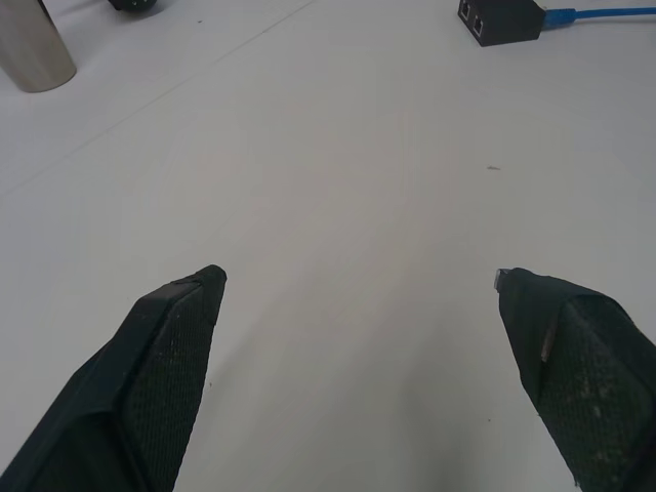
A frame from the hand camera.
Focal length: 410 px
- viewer distance to the spot at pixel (636, 379): 58 mm
- distance from camera to the spot at pixel (353, 352): 156 mm
- the spot at pixel (142, 115) range from camera: 290 mm
